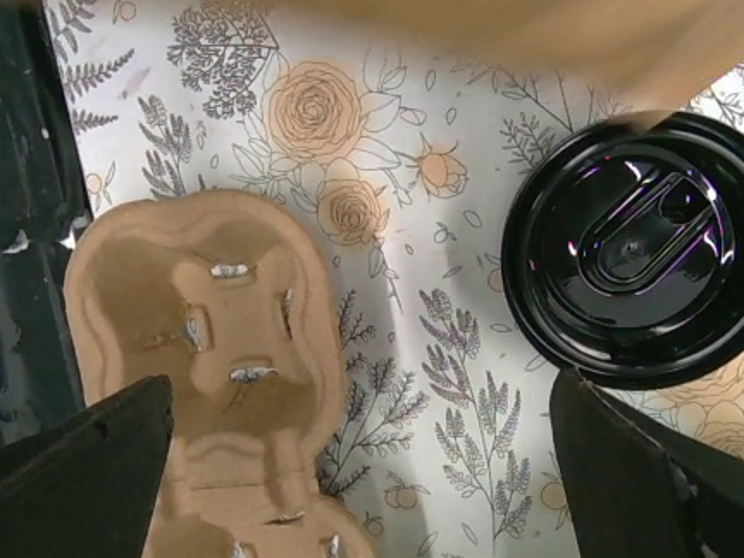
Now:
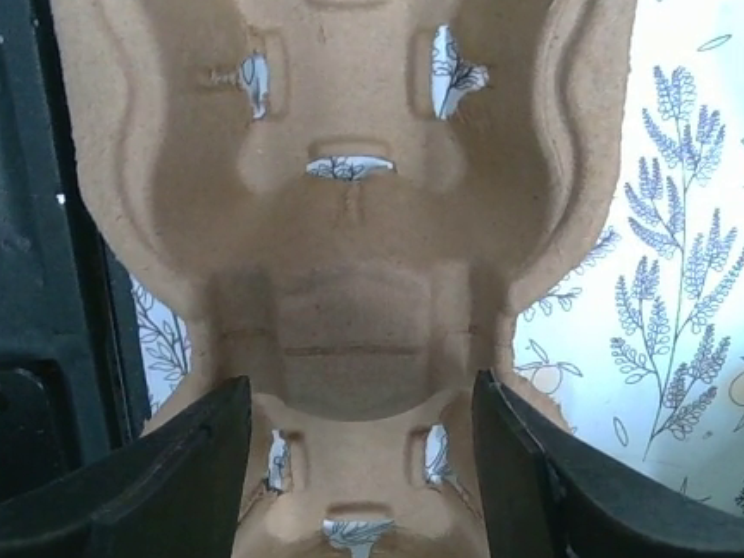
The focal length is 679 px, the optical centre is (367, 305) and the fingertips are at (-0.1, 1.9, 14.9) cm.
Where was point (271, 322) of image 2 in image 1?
[183, 472]
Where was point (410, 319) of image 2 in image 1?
[253, 465]
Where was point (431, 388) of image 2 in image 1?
[274, 506]
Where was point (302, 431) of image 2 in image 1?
[252, 542]
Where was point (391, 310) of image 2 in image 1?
[242, 461]
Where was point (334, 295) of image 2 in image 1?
[211, 453]
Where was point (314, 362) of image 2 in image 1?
[206, 493]
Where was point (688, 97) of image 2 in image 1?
[446, 305]
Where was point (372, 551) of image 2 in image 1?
out of view
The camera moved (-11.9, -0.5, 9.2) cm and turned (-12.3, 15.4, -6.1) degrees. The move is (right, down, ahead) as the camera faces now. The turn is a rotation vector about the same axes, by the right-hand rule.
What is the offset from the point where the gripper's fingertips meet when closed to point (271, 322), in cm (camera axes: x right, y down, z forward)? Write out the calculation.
In image 1: (183, 472)
Lens distortion: small
Corrected for the turn = (183, 472) rotated by (12.3, -15.4, 6.1) degrees = (-37, 301)
Disparity in x = -37 - 271 = -308 px
Pixels from centre = -37 - 367 = -404 px
Depth = (focal length * move right - pixels from centre * move ahead) / disparity = (679 * (-11.9) - (-404) * 9.2) / (-308) = (-8080.1 - (-3716.8)) / (-308) = -4363.3 / (-308) = 14.2 cm
Right of the camera = (x - centre x) * depth / focal length = (271 - 367) * 14.2 / 679 = -2.0 cm
Down from the camera = (y - centre y) * depth / focal length = (322 - 305) * 14.2 / 679 = 0.4 cm
Offset = (right, down, depth) - fingertips = (-2.0, 0.4, 14.2) - (-0.1, 1.9, 14.9) = (-1.9, -1.5, -0.7) cm
Between the fingers? maybe
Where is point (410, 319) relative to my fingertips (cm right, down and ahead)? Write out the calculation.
In image 1: (253, 465)
Lens distortion: small
Corrected for the turn = (253, 465) rotated by (12.3, -15.4, 6.1) degrees = (47, 299)
Disparity in x = 47 - 410 = -363 px
Pixels from centre = 47 - 367 = -320 px
Depth = (focal length * move right - pixels from centre * move ahead) / disparity = (679 * (-11.9) - (-320) * 9.2) / (-363) = (-8080.1 - (-2944)) / (-363) = -5136.1 / (-363) = 14.1 cm
Right of the camera = (x - centre x) * depth / focal length = (410 - 367) * 14.1 / 679 = 0.9 cm
Down from the camera = (y - centre y) * depth / focal length = (319 - 305) * 14.1 / 679 = 0.3 cm
Offset = (right, down, depth) - fingertips = (0.9, 0.3, 14.1) - (-0.1, 1.9, 14.9) = (1.0, -1.6, -0.8) cm
Between the fingers? maybe
